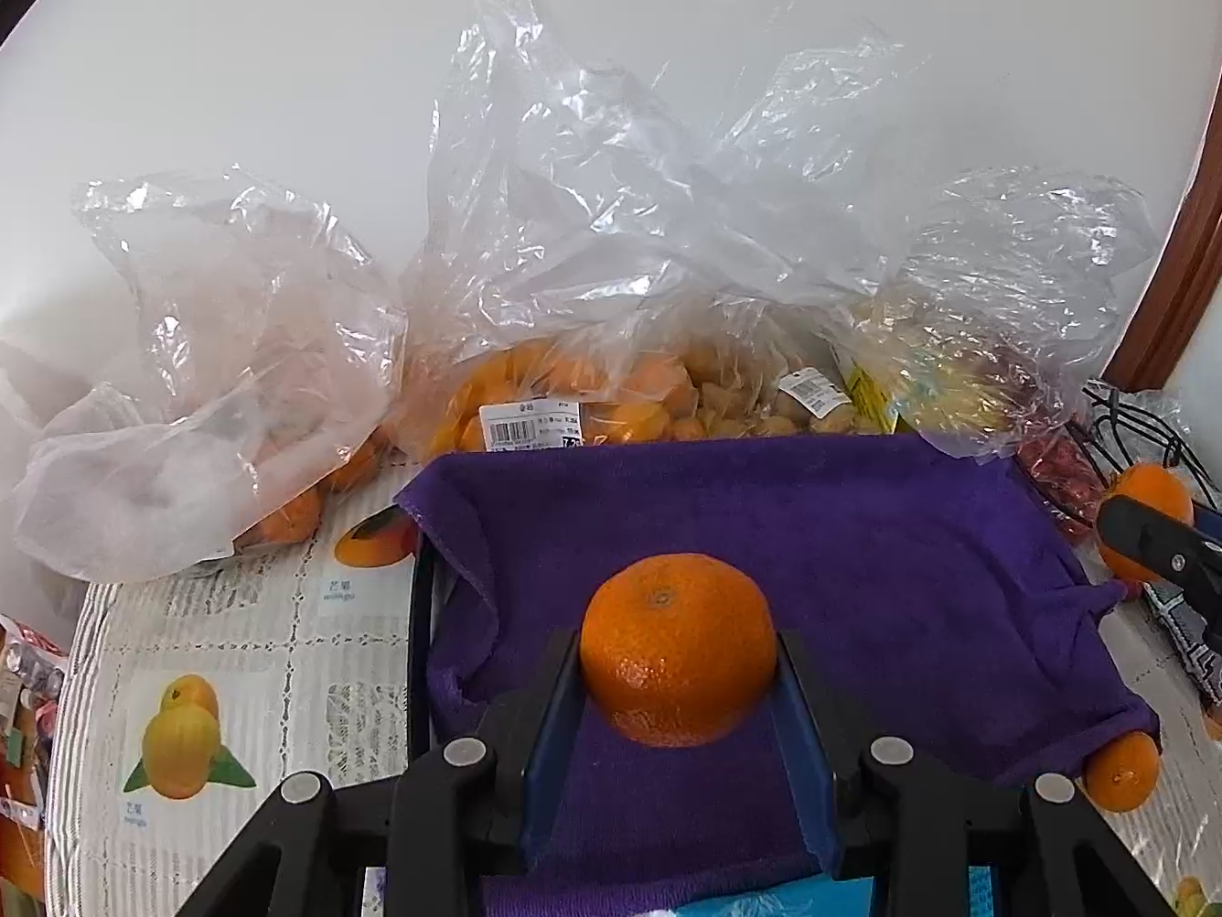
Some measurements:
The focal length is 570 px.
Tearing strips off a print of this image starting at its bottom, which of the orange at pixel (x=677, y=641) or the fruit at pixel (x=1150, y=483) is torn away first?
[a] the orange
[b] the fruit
a
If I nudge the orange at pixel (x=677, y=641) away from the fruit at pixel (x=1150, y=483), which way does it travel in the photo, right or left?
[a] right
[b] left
b
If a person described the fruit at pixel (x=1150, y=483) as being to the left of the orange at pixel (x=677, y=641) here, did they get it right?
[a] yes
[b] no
b
